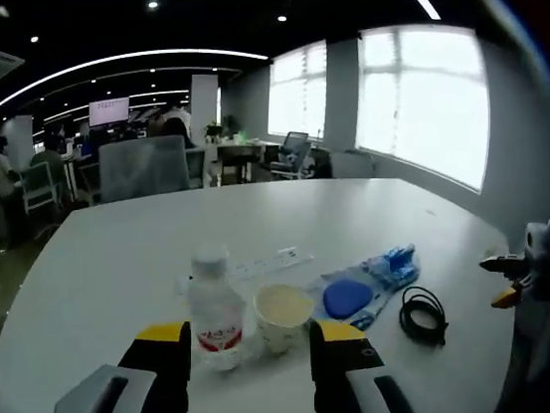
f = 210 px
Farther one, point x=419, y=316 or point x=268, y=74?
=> point x=268, y=74
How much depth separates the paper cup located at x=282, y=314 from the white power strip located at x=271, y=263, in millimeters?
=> 207 millimetres
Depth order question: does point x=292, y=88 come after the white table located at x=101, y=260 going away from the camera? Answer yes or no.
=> yes
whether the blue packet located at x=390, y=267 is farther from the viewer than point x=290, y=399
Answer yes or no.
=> yes
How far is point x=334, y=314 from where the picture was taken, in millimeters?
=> 298 millimetres
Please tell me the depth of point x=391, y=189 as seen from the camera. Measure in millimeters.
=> 984 millimetres
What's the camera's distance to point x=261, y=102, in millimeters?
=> 4419 millimetres
